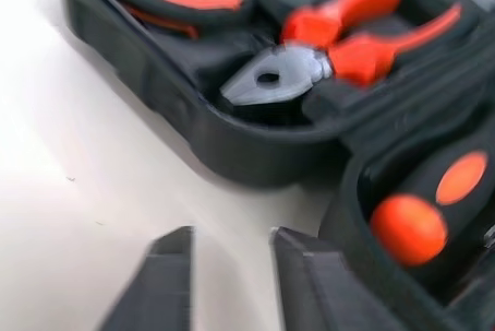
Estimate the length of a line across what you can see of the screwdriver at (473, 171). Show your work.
Physical size ≈ 2.1 cm
Endpoints: (448, 146), (493, 192)
Size in the image = sqrt((493 - 448)^2 + (192 - 146)^2) = 64 px
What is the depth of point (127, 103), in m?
0.165
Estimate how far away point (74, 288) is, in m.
0.116
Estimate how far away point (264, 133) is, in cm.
13.1
